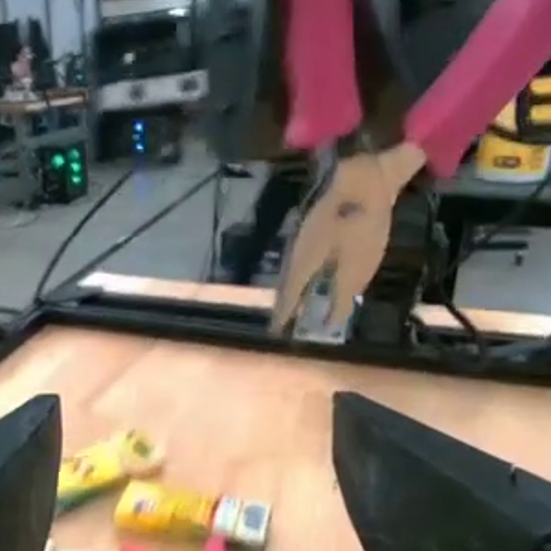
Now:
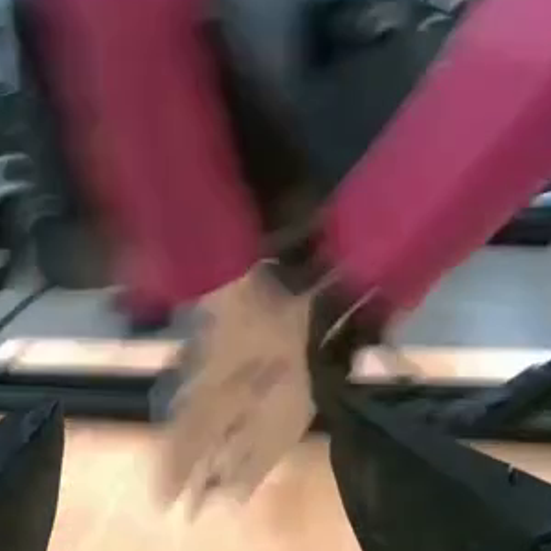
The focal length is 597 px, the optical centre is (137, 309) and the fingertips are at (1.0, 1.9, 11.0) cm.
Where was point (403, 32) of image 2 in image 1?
out of view
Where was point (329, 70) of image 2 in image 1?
[411, 25]
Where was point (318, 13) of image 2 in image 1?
out of view
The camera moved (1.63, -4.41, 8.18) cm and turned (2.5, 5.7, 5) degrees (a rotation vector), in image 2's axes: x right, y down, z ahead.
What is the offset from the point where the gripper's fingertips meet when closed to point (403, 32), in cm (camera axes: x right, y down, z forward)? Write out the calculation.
Match in image 1: out of view, so can't triangulate
Depth by eye ≈ 10.7 cm
Right of the camera = (x - centre x) * depth / focal length = (403 - 137) * 10.7 / 597 = 4.8 cm
Down from the camera = (y - centre y) * depth / focal length = (32 - 309) * 10.7 / 597 = -5.0 cm
From the fingertips = (right, down, depth) - fingertips = (4.8, -5.0, 10.7) - (1.0, 1.9, 11.0) = (3.8, -6.9, -0.3) cm
Would closing now pinch that exact spot? no
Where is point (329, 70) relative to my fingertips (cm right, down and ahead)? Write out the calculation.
Match in image 1: (411, 25)
Lens distortion: too large to triangulate
Depth by eye ≈ 10.7 cm
Right of the camera = (x - centre x) * depth / focal length = (329 - 137) * 10.7 / 597 = 3.4 cm
Down from the camera = (y - centre y) * depth / focal length = (70 - 309) * 10.7 / 597 = -4.3 cm
From the fingertips = (right, down, depth) - fingertips = (3.4, -4.3, 10.7) - (1.0, 1.9, 11.0) = (2.4, -6.2, -0.3) cm
Would closing now pinch that exact spot? no
